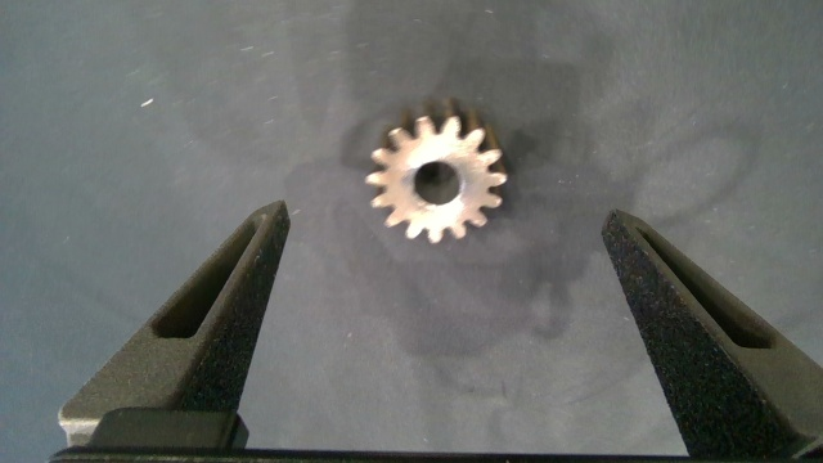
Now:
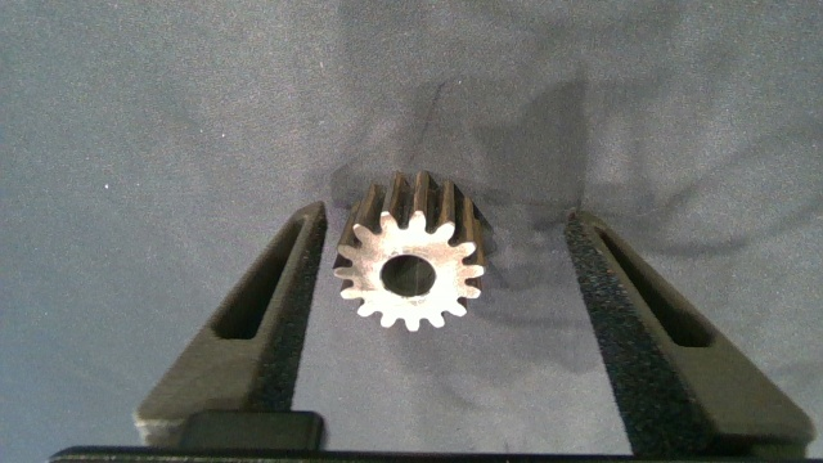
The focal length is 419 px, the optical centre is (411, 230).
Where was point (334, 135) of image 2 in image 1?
[371, 58]
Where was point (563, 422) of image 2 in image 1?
[558, 364]
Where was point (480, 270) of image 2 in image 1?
[502, 178]
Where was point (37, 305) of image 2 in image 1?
[52, 231]
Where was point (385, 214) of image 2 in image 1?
[422, 119]
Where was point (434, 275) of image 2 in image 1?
[459, 185]
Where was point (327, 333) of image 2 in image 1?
[342, 266]
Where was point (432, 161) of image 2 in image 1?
[460, 88]
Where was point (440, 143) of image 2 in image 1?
[468, 70]
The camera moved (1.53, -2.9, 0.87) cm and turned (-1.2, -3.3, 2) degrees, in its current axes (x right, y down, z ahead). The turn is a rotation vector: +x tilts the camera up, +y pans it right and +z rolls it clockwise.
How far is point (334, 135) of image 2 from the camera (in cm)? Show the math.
In image 1: (371, 58)
Lens distortion: small
Corrected for the turn = (371, 58) rotated by (1.2, 3.3, -2) degrees = (389, 50)
Disparity in y = 50 - 135 = -85 px
Pixels from centre = 50 - 230 = -180 px
Depth = (focal length * move down - pixels from centre * move ahead) / disparity = (419 * (-2.9) - (-180) * 0.87) / (-85) = (-1215.1 - (-156.6)) / (-85) = -1058.5 / (-85) = 12.5 cm
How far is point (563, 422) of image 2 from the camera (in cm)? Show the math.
In image 1: (558, 364)
Lens distortion: small
Corrected for the turn = (558, 364) rotated by (1.2, 3.3, -2) degrees = (589, 352)
Disparity in y = 352 - 422 = -70 px
Pixels from centre = 352 - 230 = 122 px
Depth = (focal length * move down - pixels from centre * move ahead) / disparity = (419 * (-2.9) - 122 * 0.87) / (-70) = (-1215.1 - 106.14) / (-70) = -1321.24 / (-70) = 18.9 cm
